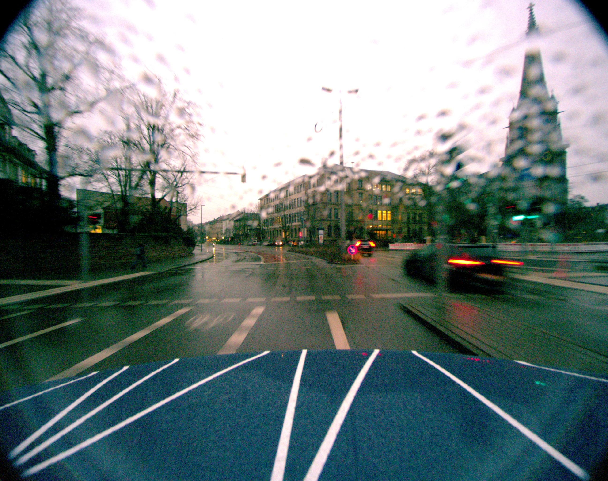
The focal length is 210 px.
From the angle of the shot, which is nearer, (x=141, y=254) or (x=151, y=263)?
(x=141, y=254)

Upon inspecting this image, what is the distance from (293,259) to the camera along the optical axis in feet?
63.1

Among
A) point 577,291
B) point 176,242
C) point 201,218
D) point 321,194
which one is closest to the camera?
point 577,291

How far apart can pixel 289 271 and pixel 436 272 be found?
334 inches

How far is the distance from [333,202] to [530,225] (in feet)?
138

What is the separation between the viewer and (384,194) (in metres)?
63.3

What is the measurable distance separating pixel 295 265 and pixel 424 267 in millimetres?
10955

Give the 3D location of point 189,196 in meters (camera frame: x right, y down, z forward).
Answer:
(-17.38, -6.96, 32.14)

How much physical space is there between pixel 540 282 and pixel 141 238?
2428 centimetres

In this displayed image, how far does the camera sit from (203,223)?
3954 centimetres

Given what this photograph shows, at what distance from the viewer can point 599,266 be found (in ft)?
41.4

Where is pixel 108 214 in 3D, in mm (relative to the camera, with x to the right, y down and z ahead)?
(-36284, -5246, 39459)

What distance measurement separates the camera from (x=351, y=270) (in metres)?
11.6

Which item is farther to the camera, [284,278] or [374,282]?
[284,278]

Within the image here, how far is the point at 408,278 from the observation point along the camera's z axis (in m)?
9.17

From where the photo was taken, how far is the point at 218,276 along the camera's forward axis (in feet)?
36.3

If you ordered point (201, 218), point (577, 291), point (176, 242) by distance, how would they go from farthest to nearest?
point (201, 218)
point (176, 242)
point (577, 291)

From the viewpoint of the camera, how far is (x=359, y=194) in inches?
2321

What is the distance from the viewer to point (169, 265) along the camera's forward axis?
1669 centimetres

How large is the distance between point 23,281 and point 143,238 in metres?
7.52

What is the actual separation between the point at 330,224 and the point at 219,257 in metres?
36.1

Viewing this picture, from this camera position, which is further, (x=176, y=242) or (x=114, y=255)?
(x=176, y=242)

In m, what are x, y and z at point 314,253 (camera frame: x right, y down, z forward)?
(0.99, 1.05, 21.99)
